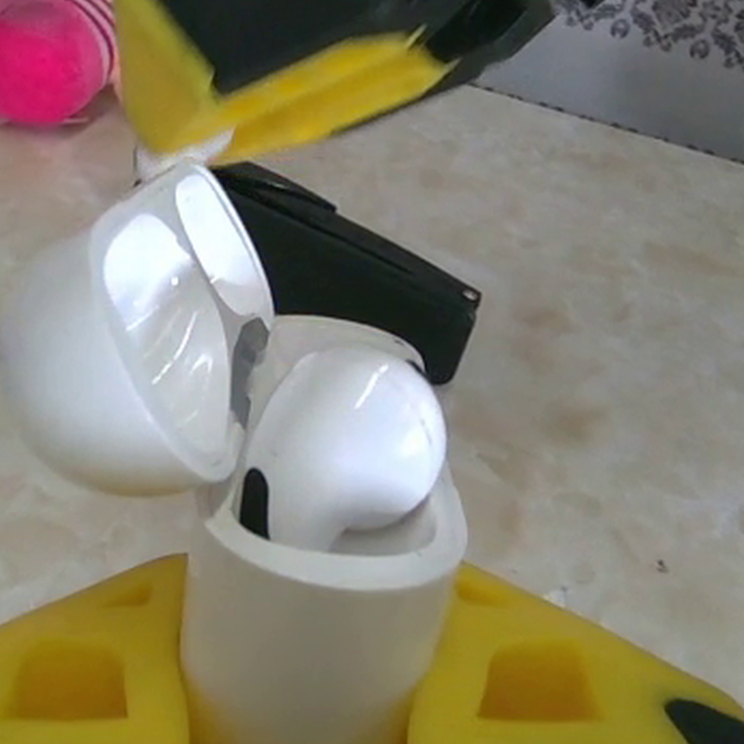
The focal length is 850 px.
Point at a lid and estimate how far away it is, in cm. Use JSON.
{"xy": [123, 346], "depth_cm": 5.7}
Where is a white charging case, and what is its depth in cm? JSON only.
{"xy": [305, 640], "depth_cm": 5.8}
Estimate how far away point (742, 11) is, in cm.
60.2
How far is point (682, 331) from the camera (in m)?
0.389
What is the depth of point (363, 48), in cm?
15.2
